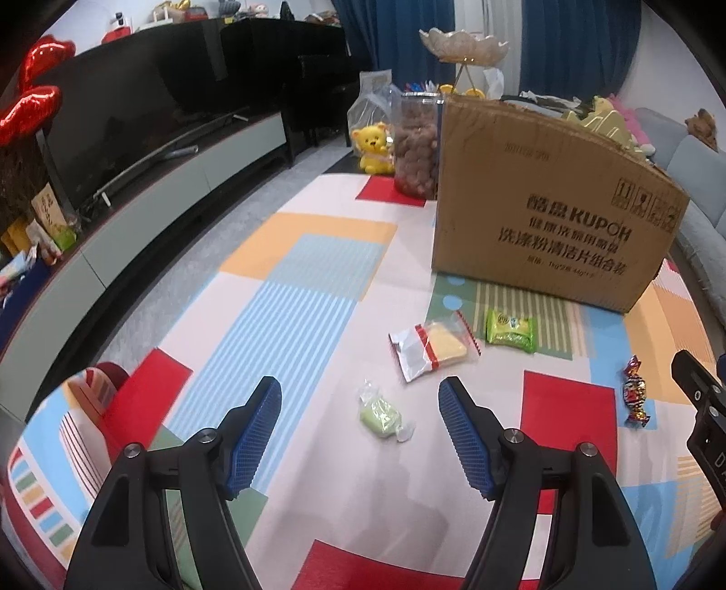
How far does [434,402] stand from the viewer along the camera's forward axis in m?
0.176

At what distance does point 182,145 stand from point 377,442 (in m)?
1.609

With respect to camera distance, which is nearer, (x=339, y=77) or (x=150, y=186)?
(x=150, y=186)

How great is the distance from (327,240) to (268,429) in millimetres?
243

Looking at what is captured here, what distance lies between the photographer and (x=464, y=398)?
9.5cm

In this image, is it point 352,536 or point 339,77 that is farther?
point 339,77

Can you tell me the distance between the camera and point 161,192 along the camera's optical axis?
823mm

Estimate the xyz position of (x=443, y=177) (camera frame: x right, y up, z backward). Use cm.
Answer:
(6.1, 9.6, -18.2)

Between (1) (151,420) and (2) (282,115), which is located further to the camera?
(2) (282,115)

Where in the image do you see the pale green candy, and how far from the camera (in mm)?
(379,415), 164 mm

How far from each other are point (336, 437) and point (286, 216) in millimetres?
291

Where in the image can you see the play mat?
[290, 318]

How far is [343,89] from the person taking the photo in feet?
4.852

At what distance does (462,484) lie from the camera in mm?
136

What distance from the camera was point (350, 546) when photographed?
0.117 metres

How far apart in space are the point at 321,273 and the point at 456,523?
0.780ft

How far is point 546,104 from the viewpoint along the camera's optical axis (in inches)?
47.34

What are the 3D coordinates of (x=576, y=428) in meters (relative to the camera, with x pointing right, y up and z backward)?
(0.157, -0.087, -0.144)

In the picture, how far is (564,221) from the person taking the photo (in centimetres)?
16.5
